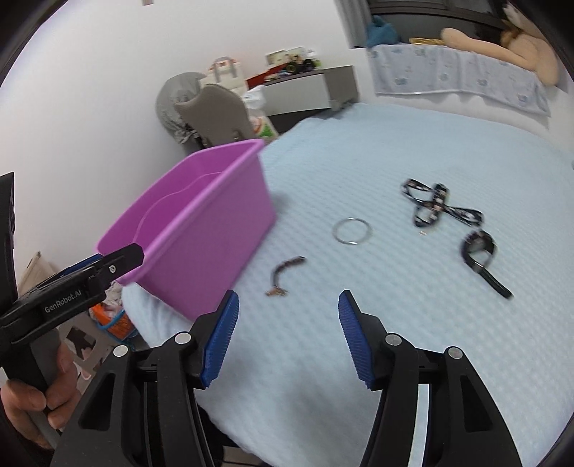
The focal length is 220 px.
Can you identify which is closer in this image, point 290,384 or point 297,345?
point 290,384

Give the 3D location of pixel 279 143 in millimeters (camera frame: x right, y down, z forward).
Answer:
(-37, -420, 841)

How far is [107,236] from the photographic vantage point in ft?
1.098

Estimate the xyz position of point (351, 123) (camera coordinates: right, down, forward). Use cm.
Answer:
(28.5, -55.2, 85.6)

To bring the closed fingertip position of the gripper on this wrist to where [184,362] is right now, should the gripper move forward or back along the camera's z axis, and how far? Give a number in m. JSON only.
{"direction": "back", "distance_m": 0.063}

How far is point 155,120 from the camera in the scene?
42.42 inches

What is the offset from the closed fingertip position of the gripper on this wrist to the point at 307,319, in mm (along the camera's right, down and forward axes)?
(28, 74, 184)

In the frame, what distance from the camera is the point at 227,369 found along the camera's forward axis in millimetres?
285

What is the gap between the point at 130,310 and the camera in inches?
16.95

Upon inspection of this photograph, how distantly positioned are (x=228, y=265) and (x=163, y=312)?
191 mm

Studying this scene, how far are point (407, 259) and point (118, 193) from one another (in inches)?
57.33

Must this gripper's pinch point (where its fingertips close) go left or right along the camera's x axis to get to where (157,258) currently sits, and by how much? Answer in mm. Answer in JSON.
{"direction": "left", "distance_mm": 158}

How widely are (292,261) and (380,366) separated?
0.332 metres

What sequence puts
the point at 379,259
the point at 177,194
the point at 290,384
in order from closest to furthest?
1. the point at 290,384
2. the point at 379,259
3. the point at 177,194

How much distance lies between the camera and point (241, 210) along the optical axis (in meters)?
0.376

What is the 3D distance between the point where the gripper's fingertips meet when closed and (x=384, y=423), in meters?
0.092

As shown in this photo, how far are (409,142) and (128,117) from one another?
1501 mm

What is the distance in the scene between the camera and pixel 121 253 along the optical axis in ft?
0.424

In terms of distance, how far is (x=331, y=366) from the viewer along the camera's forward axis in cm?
25.5

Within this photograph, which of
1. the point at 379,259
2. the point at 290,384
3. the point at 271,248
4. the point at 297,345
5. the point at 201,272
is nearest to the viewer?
the point at 290,384

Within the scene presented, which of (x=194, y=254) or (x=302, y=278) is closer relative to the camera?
(x=194, y=254)

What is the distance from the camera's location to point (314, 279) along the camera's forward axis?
362 millimetres

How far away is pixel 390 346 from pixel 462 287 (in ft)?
0.999

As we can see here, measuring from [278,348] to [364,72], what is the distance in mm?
1428

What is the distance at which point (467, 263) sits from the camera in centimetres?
28.1

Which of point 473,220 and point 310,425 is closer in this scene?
point 310,425

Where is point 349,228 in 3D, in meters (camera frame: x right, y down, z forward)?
(0.120, -0.033, 0.421)
